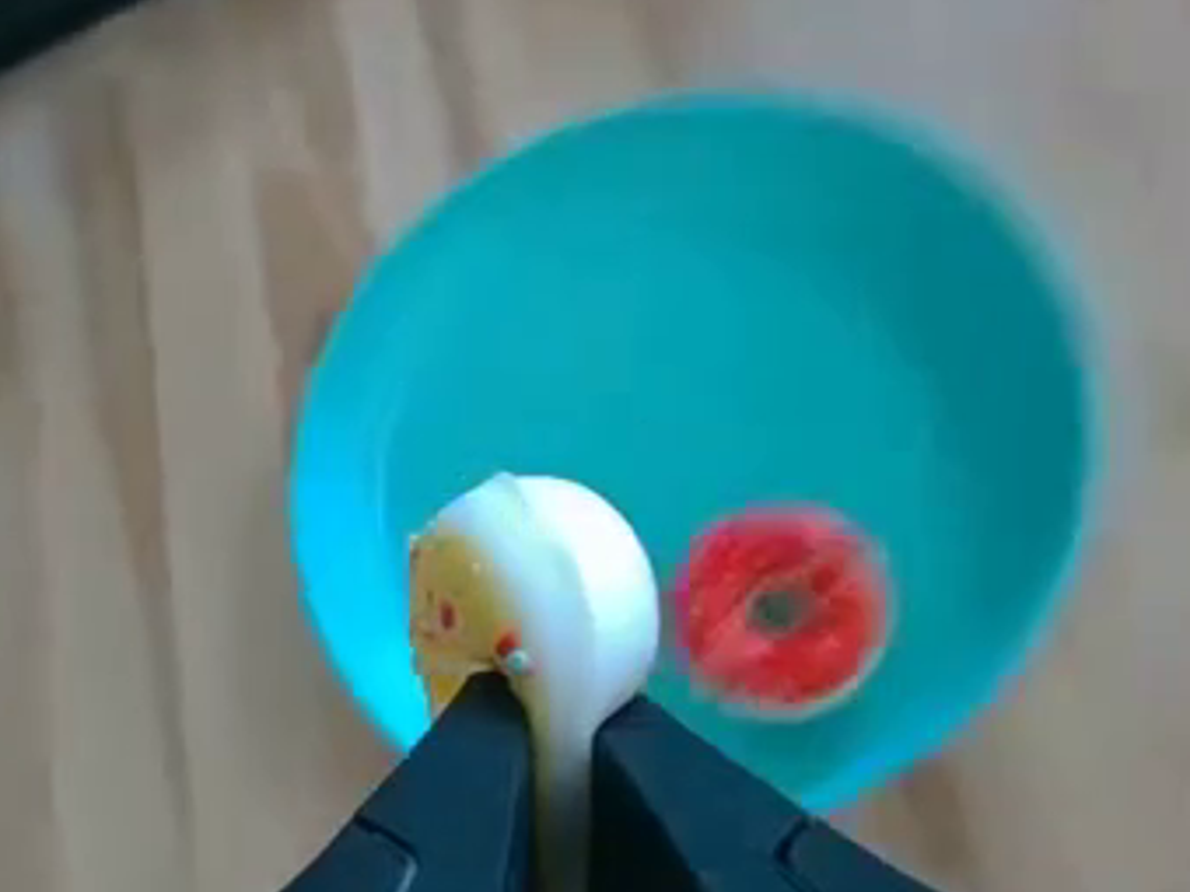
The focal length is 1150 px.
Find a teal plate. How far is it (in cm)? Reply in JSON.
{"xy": [719, 316], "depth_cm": 30.9}
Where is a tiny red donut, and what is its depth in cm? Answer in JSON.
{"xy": [782, 585], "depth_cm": 26.4}
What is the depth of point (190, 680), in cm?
33.7
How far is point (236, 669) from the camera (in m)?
0.332
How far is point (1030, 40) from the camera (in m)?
0.305
